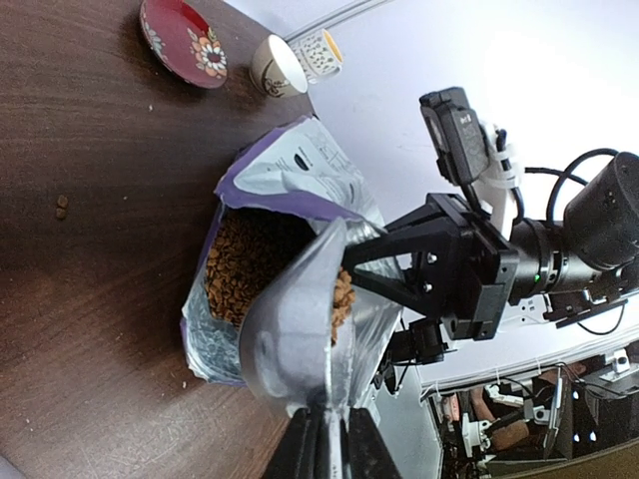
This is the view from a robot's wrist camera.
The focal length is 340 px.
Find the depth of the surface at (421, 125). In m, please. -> 0.745
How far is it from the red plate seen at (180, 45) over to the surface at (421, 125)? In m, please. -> 0.576
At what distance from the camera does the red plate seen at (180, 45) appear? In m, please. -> 0.342
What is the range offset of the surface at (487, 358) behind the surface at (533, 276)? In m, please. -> 0.584
